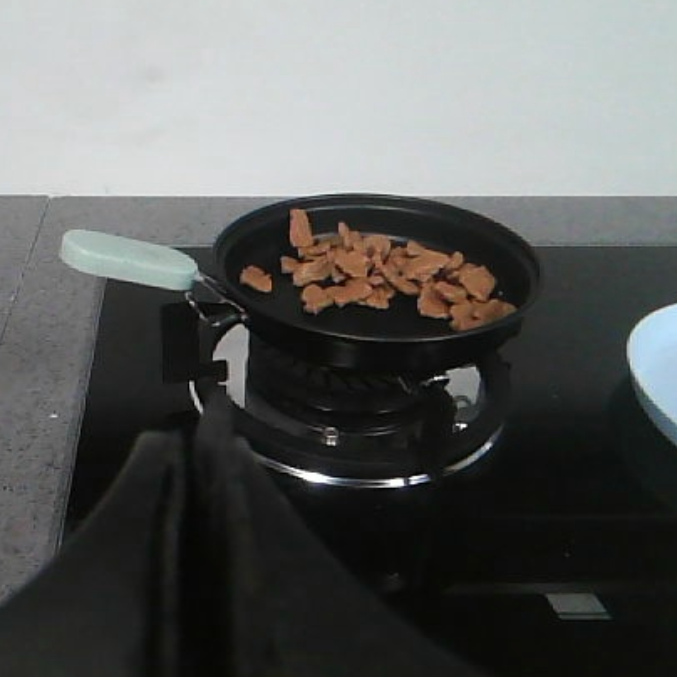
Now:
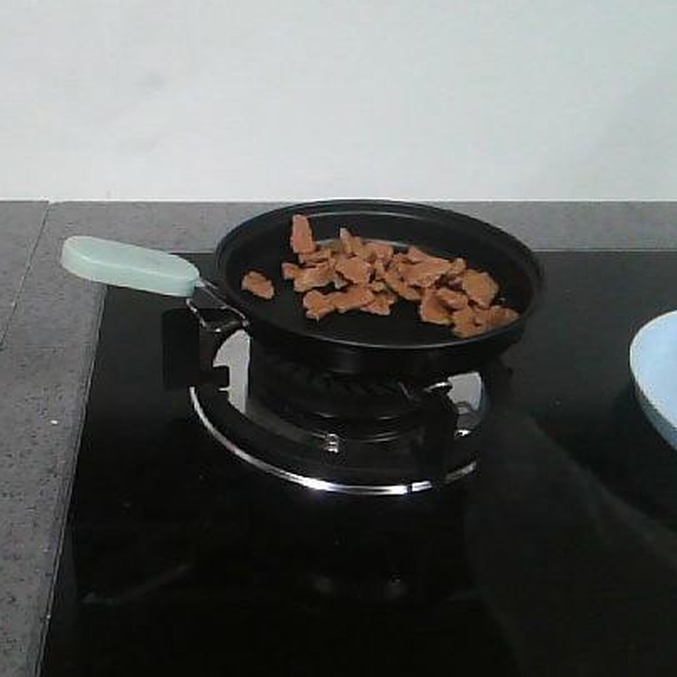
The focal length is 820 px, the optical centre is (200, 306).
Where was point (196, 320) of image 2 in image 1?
[196, 314]
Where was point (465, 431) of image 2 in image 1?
[462, 425]
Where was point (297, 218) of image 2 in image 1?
[295, 213]
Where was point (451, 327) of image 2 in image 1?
[449, 321]
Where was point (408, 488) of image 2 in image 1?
[406, 481]
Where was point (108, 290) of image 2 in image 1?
[107, 284]
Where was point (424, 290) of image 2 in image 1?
[422, 284]
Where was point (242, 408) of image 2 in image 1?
[241, 401]
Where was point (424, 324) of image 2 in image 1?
[422, 317]
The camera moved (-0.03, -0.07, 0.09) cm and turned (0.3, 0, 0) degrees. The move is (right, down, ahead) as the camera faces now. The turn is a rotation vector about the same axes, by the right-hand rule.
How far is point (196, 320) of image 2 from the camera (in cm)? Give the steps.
Match in image 1: (196, 314)
Lens distortion: small
With the camera's turn undone = (196, 314) rotated by (-0.3, 0, 0) degrees = (196, 318)
Parallax in y = 318 - 320 = -2 px, too small to triangulate
Depth by eye ~ 42.8 cm
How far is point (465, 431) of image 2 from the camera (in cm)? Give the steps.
Match in image 1: (462, 425)
Lens distortion: small
With the camera's turn undone = (462, 425) rotated by (-0.3, 0, 0) degrees = (462, 429)
Parallax in x = 462 - 465 = -3 px, too small to triangulate
Depth by eye ~ 42.3 cm
